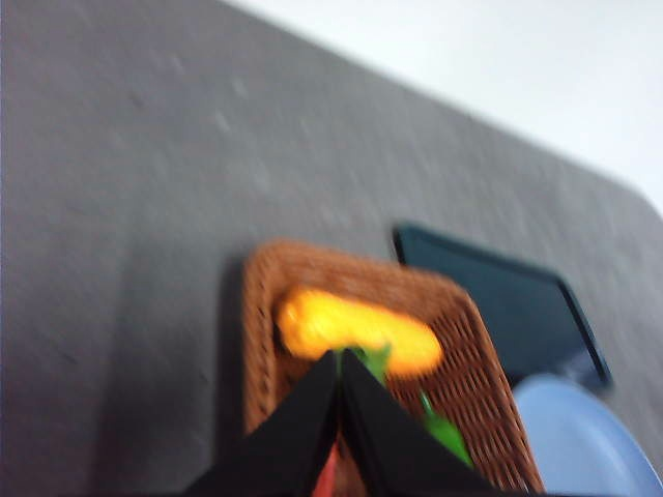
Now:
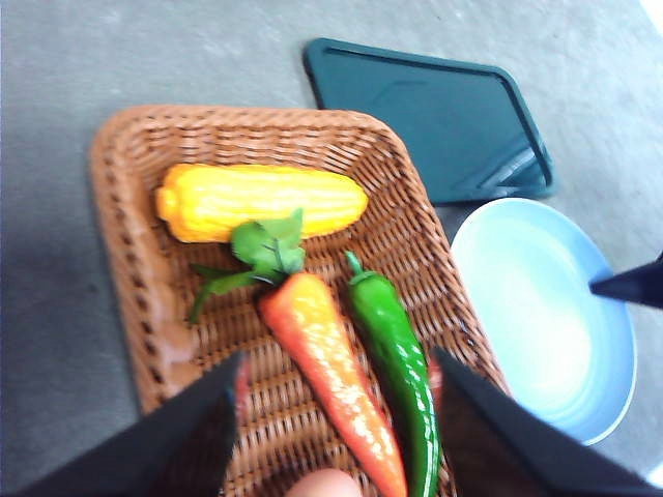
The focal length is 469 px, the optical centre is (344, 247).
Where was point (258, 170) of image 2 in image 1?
[361, 304]
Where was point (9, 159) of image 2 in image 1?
[169, 262]
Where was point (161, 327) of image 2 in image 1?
hidden
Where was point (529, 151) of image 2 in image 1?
[585, 349]
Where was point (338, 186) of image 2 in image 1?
[420, 333]
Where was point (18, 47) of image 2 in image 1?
[193, 186]
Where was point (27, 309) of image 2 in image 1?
[151, 381]
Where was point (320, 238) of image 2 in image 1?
[394, 380]
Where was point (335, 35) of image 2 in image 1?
[419, 221]
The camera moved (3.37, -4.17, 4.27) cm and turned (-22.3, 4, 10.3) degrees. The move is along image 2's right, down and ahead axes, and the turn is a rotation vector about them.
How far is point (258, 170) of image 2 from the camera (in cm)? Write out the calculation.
Match in image 1: (361, 304)
Lens distortion: small
With the camera's turn undone = (361, 304) rotated by (22.3, -4, -10.3) degrees = (321, 118)
Parallax in x = 321 - 258 = 63 px
Pixels from centre = 321 - 344 = -23 px
Depth = (focal length · move right - pixels from centre · move ahead) / parallax = (469 · 3.37 - (-23) · 4.27) / 63 = (1580.53 - (-98.21)) / 63 = 1678.74 / 63 = 26.6 cm
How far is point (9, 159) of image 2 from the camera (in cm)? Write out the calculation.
Match in image 1: (169, 262)
Lens distortion: small
With the camera's turn undone = (169, 262) rotated by (22.3, -4, -10.3) degrees = (109, 109)
Parallax in x = 109 - 9 = 100 px
Pixels from centre = 109 - 344 = -235 px
Depth = (focal length · move right - pixels from centre · move ahead) / parallax = (469 · 3.37 - (-235) · 4.27) / 100 = (1580.53 - (-1003.45)) / 100 = 2583.98 / 100 = 25.8 cm
